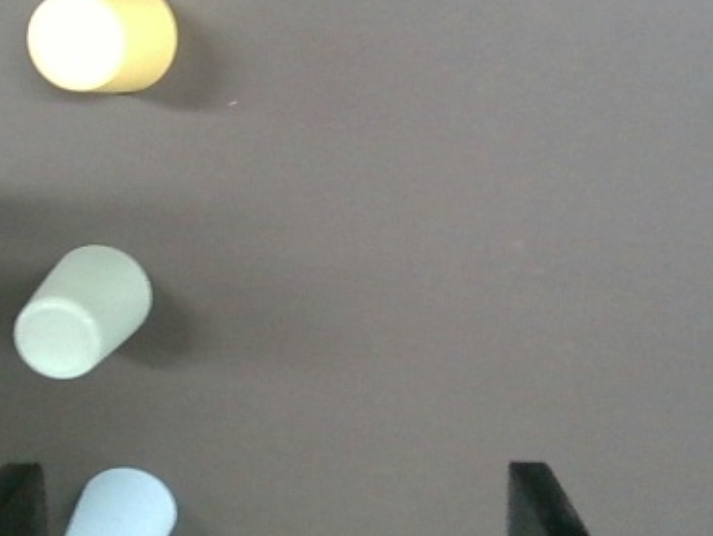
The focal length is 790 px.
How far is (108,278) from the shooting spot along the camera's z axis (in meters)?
0.535

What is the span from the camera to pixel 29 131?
1.761ft

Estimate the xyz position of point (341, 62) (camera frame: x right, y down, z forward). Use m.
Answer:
(-0.011, -0.138, 0.520)

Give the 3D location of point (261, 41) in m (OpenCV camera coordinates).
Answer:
(-0.064, -0.151, 0.515)

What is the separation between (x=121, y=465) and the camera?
0.623 meters

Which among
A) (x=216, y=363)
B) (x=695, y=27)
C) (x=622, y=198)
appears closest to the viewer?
(x=695, y=27)

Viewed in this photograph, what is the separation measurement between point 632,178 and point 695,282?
0.090 meters

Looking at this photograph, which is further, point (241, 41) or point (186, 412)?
point (186, 412)

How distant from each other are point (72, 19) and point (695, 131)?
405mm

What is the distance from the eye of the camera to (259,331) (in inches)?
23.00

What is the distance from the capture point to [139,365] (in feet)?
1.951

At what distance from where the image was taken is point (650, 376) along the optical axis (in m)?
0.593

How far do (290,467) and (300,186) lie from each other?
0.735 ft

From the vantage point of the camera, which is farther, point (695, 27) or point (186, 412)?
point (186, 412)

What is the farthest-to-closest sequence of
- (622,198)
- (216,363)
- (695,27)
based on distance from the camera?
1. (216,363)
2. (622,198)
3. (695,27)

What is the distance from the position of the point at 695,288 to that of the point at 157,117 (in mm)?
396

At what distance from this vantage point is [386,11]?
1.669 ft

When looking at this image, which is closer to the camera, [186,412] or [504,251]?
[504,251]

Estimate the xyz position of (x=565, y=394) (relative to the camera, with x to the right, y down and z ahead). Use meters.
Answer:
(0.153, 0.092, 0.598)

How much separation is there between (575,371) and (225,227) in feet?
0.906

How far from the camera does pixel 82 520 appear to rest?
1.889 feet

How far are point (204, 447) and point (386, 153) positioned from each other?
0.269 m

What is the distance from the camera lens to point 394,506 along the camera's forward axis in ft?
2.071
